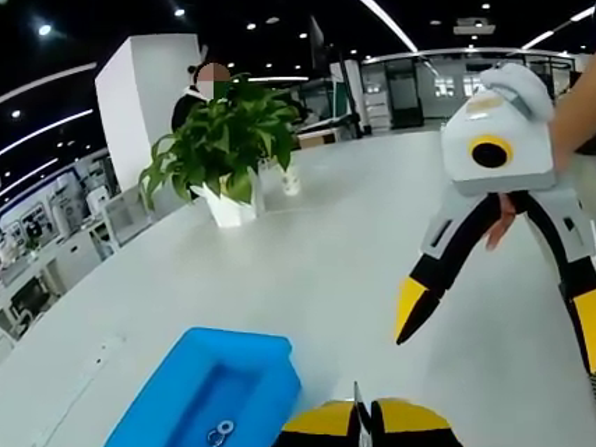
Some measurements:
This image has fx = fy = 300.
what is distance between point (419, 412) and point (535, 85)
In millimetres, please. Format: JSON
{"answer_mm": 192}
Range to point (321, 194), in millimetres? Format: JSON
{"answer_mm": 754}
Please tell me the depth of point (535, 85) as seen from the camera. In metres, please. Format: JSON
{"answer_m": 0.125}
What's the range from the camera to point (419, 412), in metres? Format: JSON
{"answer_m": 0.075}
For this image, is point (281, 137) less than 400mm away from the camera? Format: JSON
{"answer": false}
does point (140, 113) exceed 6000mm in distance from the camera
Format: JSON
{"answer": false}
